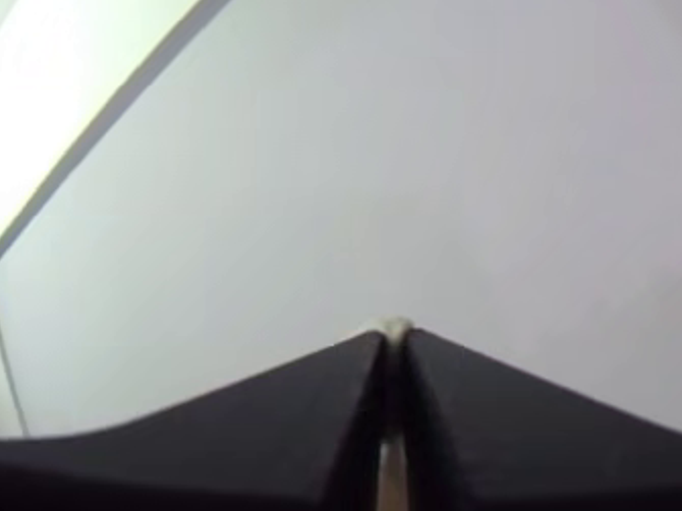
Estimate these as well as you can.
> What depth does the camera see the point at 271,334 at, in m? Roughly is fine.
around 0.77 m
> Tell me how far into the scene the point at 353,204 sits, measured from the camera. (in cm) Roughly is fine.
around 69 cm
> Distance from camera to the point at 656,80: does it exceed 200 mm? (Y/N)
Y
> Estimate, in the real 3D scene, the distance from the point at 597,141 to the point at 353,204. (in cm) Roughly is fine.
around 25 cm
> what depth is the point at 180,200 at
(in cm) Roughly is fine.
around 85 cm
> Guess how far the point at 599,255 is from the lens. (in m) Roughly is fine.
around 0.54 m
